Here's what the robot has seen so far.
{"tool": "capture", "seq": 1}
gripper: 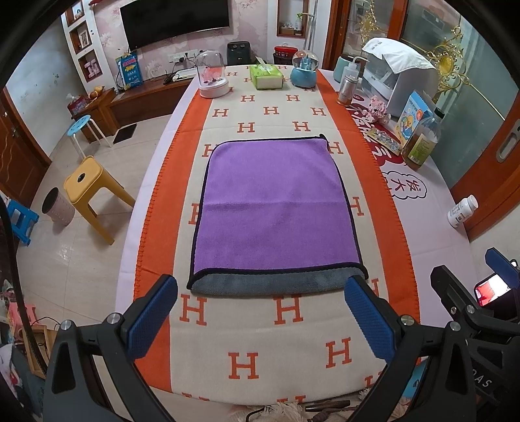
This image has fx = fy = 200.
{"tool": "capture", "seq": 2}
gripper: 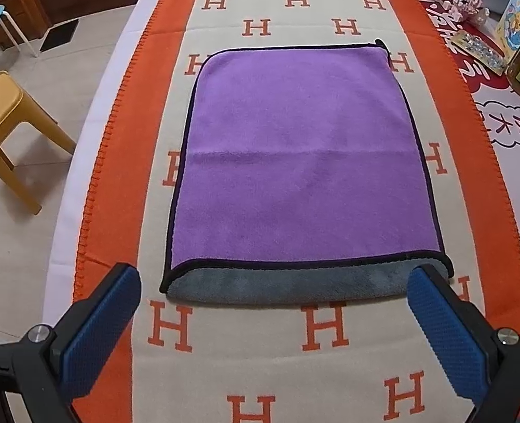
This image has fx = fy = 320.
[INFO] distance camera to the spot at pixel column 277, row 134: 0.368 m
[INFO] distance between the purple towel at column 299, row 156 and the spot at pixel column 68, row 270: 0.299 m
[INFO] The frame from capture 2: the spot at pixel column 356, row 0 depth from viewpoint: 0.485 m
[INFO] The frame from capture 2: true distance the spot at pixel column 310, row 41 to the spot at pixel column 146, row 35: 0.278 m
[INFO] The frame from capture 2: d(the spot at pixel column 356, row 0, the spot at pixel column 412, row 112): 0.284 m
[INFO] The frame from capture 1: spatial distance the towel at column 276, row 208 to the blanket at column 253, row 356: 0.261 m
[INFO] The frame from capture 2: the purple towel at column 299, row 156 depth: 0.357 m
